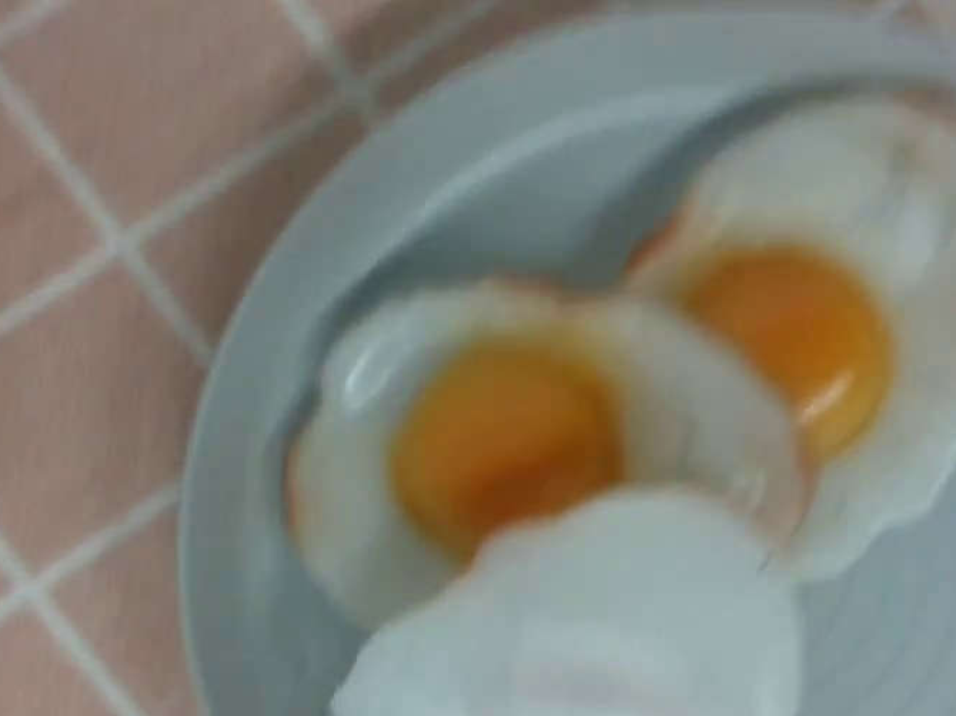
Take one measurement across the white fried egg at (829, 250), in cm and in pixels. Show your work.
Real size ≈ 6.8 cm
Edges: (759, 128), (955, 467)
Size in the image = √((955 − 759)² + (467 − 128)²) = 392 px
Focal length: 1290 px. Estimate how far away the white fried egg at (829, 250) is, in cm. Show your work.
Depth = focal length × real size ÷ size in the image = 1290 × 6.8 ÷ 392 = 22.4 cm
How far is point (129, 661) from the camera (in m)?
0.231
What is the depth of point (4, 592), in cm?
22.9
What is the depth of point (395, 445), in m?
0.216
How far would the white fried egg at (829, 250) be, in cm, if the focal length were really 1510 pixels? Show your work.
Depth = focal length × real size ÷ size in the image = 1510 × 6.8 ÷ 392 = 26.2 cm
